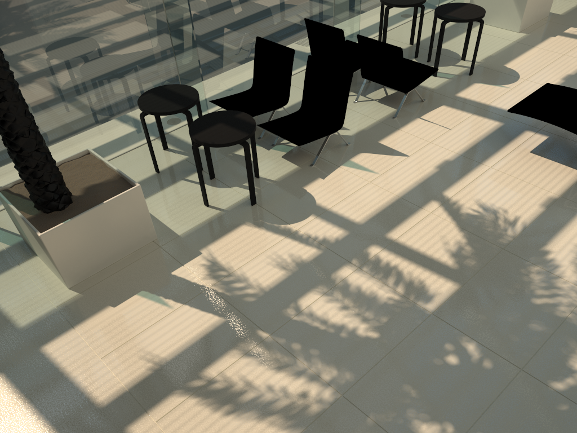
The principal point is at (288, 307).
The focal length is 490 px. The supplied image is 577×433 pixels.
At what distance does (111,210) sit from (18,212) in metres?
0.80

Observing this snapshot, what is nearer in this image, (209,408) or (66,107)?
(209,408)

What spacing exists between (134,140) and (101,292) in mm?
2562

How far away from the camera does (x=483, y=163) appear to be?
5.65m

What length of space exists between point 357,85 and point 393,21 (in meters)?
2.26

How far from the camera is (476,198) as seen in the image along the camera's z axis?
17.1ft

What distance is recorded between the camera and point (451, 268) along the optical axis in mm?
4537

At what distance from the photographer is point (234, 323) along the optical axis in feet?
13.9

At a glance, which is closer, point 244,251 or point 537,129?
point 244,251

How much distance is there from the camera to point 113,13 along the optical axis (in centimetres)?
524

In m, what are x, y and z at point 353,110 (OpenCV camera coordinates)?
(0.88, -2.66, 6.64)

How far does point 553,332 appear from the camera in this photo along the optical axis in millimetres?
3993

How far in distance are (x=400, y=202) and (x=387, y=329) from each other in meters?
1.78

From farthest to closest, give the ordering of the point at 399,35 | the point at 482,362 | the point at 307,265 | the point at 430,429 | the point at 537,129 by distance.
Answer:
the point at 399,35
the point at 537,129
the point at 307,265
the point at 482,362
the point at 430,429

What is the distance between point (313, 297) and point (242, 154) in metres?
2.56

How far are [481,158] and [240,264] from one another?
3.17 meters

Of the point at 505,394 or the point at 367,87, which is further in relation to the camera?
the point at 367,87

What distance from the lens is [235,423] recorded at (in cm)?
358

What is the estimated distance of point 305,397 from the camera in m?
3.71

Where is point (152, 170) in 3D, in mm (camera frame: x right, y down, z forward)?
(-1633, -1648, 5896)

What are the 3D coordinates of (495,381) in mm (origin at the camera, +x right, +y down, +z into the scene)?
(1559, 558, 3709)

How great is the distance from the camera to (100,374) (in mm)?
3937

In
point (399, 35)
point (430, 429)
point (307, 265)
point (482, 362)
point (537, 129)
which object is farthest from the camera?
point (399, 35)
